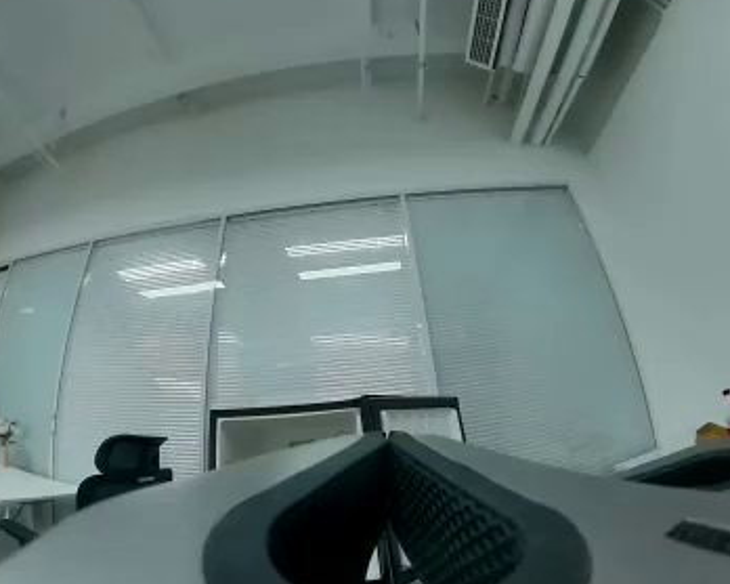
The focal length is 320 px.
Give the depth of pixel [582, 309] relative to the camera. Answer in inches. 56.6 in
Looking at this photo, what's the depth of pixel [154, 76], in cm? 174.2 cm
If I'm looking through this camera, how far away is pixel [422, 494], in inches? 3.4 in
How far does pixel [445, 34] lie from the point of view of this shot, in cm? 164.8 cm
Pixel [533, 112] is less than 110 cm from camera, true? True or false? False
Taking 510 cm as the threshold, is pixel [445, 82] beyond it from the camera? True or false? False
